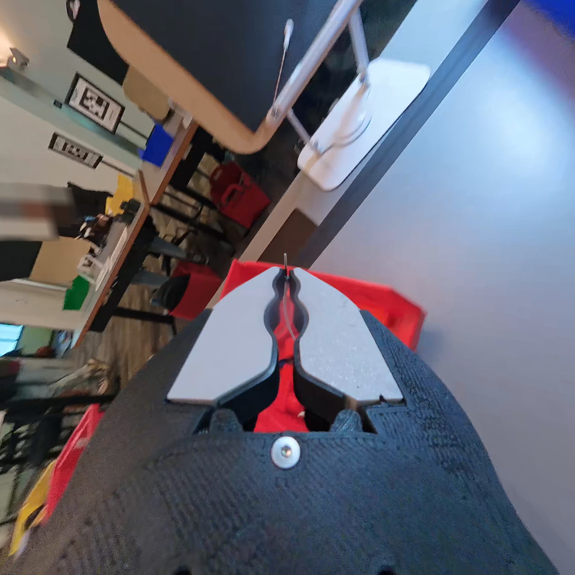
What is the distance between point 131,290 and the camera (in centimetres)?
364.0

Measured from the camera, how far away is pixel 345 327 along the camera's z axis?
3.44 inches

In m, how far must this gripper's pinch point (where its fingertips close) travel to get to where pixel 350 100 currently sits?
0.498

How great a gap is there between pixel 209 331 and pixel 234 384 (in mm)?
24

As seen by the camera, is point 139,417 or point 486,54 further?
point 486,54

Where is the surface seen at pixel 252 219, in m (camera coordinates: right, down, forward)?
(-0.270, -0.525, 1.850)

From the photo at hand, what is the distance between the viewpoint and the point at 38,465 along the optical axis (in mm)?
2414

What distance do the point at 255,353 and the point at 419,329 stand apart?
0.238 meters

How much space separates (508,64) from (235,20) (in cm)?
34.5

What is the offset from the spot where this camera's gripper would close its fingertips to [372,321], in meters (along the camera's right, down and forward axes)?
(0.032, 0.022, -0.054)

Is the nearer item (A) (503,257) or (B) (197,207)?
(A) (503,257)

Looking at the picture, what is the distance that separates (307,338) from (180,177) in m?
1.688

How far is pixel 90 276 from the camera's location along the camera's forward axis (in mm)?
1754

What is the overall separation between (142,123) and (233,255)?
13.785ft

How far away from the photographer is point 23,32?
3.886 metres

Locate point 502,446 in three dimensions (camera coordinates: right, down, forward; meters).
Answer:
(0.198, 0.147, 0.222)

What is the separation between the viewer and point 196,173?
309.5 cm

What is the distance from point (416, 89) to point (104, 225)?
2.209m

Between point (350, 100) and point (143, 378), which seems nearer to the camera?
point (143, 378)

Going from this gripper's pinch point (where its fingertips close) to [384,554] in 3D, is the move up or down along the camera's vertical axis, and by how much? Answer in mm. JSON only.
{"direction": "down", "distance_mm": 51}

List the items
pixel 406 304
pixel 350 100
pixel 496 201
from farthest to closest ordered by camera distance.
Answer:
pixel 350 100
pixel 496 201
pixel 406 304

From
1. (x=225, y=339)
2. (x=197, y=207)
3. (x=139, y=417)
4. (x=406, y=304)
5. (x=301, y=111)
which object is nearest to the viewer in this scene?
(x=139, y=417)

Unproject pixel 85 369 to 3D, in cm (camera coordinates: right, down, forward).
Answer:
(-253.0, 102.7, 302.6)

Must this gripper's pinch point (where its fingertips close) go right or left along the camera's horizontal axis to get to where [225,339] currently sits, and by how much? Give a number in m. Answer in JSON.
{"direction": "left", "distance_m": 0.021}

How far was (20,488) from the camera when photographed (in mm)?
4786

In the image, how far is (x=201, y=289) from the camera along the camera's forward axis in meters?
1.907

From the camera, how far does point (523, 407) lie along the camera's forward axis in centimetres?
22.0
